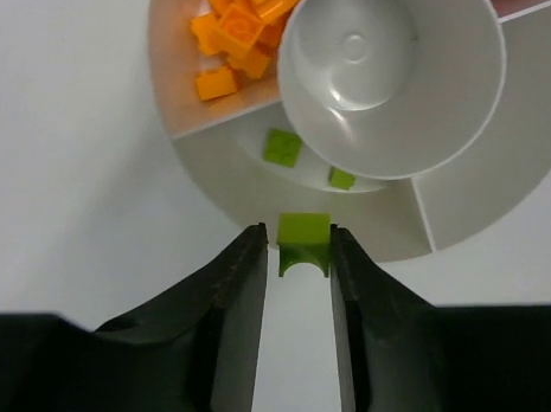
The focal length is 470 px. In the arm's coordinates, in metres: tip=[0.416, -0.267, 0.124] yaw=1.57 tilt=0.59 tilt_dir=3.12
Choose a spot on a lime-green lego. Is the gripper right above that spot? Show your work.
Lime-green lego: at (282, 145)
Where the gripper would land: (296, 235)
Error right in the picture ≈ -0.008 m
Error up in the picture ≈ 0.011 m
Picture right, in the arm's axes = (cos(yaw), sin(yaw)) = (cos(1.57), sin(1.57)) = (0.001, 1.000)
Picture up, in the arm's axes = (-sin(yaw), cos(yaw)) = (-1.000, 0.001)
Move = error right × picture right + error up × picture up = -0.008 × (0.001, 1.000) + 0.011 × (-1.000, 0.001) = (-0.011, -0.008) m
Goal = tip + move = (0.416, -0.267) + (-0.011, -0.008) = (0.405, -0.275) m
Distance to move = √((-0.011)² + (-0.008)²) = 0.014 m
Lined up (within 0.02 m)? 0.014 < 0.02, so yes
